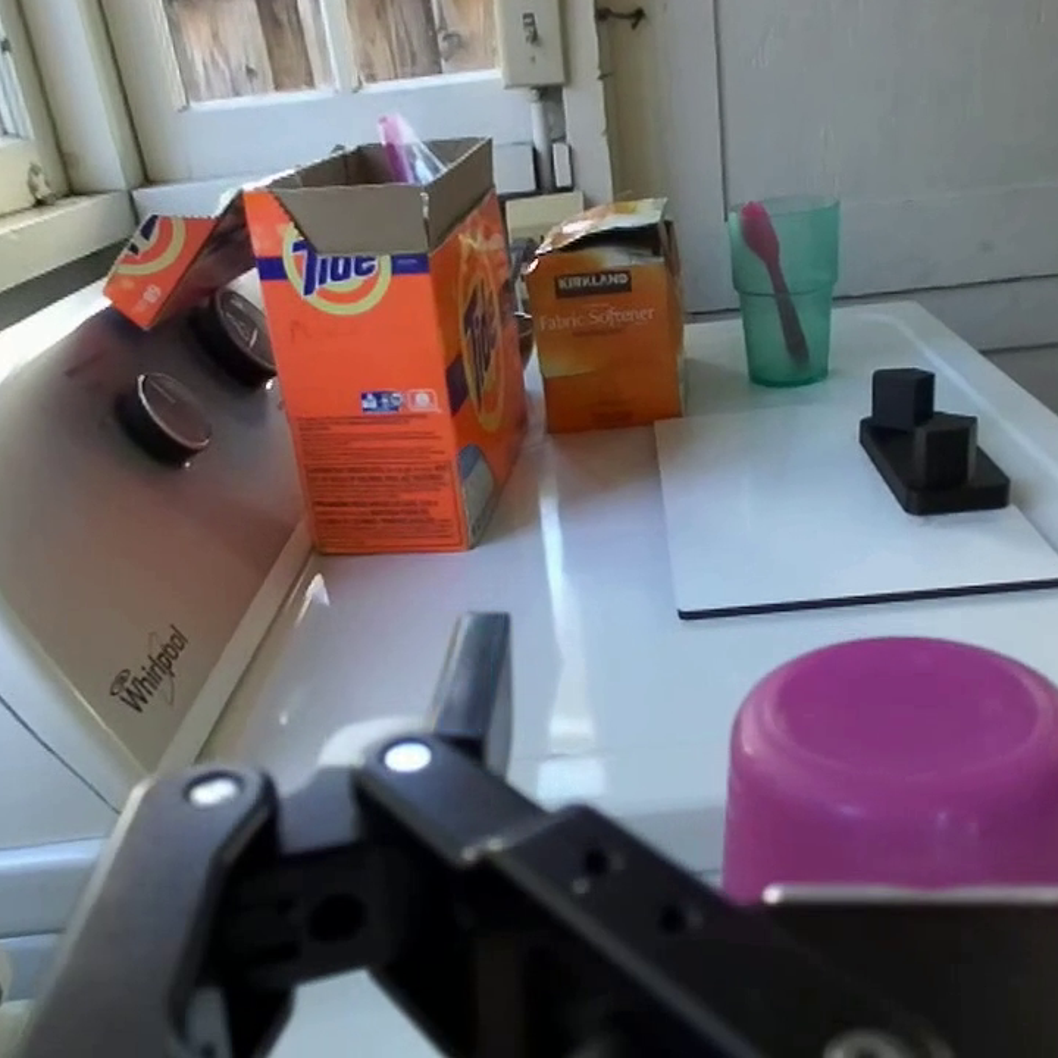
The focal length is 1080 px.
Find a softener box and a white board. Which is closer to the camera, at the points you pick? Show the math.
Softener box: at (607, 360), depth ≈ 80.8 cm
White board: at (761, 520), depth ≈ 63.8 cm
Compare the depths: 63.8 < 80.8
Closer: white board
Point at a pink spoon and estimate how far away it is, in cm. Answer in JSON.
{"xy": [760, 237], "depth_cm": 83.5}
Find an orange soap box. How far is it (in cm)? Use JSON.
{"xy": [379, 456], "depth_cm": 63.5}
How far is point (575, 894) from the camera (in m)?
0.087
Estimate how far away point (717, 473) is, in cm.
71.4
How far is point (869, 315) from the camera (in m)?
1.046
